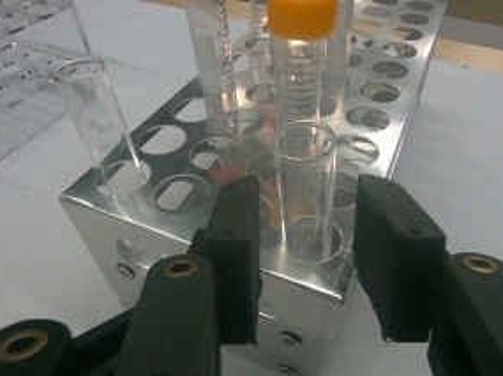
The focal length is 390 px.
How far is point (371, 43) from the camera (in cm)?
21.3
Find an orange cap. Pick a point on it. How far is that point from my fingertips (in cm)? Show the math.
Where the fingertips would meet: pixel (310, 234), depth ≈ 11.2 cm
Orange cap: pixel (302, 20), depth ≈ 11.0 cm
Forward = object depth - fingertip depth = 11.0 - 11.2 = -0.2 cm
Right of the fingertips ≈ -0.2 cm
Down from the fingertips ≈ -6.2 cm
Total distance = √(forward² + right² + down²) = √((-0.2)² + (-0.2)² + (-6.2)²) = 6.2 cm
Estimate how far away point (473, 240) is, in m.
0.21
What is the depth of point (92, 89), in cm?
11.3
